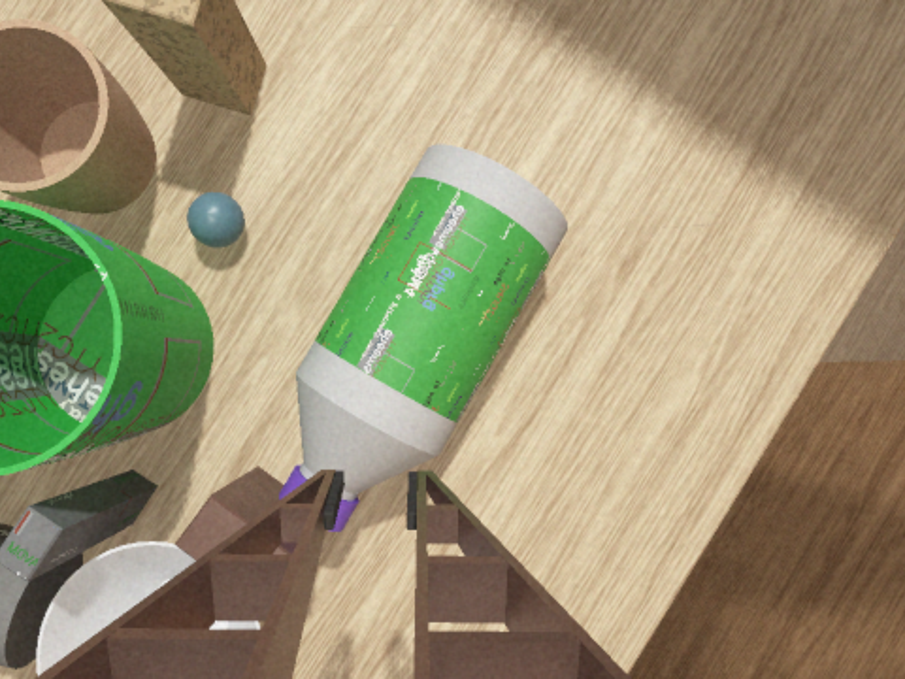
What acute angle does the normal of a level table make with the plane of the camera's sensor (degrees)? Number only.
86
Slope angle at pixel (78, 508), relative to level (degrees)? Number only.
90
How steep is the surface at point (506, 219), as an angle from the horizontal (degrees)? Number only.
16
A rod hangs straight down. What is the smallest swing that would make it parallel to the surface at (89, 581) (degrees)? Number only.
30
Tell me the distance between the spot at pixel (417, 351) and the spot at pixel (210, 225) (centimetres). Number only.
11.5
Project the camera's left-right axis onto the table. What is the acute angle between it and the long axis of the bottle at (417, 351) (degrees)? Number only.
60
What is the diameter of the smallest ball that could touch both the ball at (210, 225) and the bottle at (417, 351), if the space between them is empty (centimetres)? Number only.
6.0
